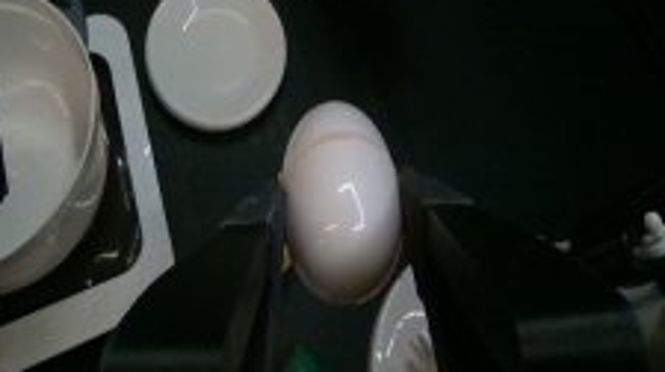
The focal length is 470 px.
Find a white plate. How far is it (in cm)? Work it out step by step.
Location: (214, 45)
Edge pixels: (146, 51), (285, 51)
Size in the image = 285 - 146 = 139 px
Physical size ~ 10.2 cm
Depth = focal length * physical size / size in the image = 470 * 10.2 / 139 = 34.5 cm
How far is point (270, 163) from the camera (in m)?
0.334
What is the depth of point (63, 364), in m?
0.260
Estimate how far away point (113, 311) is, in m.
0.264
